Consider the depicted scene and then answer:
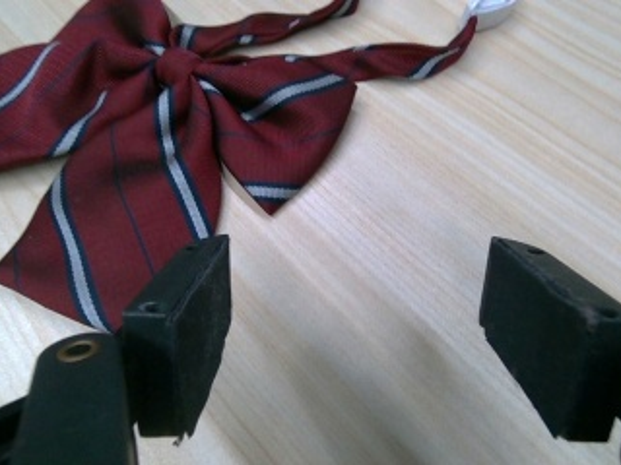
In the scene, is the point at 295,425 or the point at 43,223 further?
the point at 43,223

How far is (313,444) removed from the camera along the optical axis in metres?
0.115

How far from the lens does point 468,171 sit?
0.150m

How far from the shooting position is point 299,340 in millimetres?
127

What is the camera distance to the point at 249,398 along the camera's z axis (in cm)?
12.1

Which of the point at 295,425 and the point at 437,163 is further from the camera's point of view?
the point at 437,163

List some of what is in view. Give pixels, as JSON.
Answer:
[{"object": "striped bow tie", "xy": [129, 124]}]

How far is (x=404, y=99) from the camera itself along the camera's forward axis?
164 millimetres

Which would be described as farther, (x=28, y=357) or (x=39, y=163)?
(x=39, y=163)

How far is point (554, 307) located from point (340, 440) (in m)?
0.071

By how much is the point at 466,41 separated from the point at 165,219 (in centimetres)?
13.3

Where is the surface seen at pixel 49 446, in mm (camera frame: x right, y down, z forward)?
(-29, 24, 47)

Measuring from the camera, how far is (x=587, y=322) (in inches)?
2.50

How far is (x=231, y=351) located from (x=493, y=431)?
0.077m

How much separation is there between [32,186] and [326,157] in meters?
0.107

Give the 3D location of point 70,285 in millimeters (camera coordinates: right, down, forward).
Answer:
(-75, 17, 132)

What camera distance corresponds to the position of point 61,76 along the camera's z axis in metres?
0.157

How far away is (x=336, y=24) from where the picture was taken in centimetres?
18.2
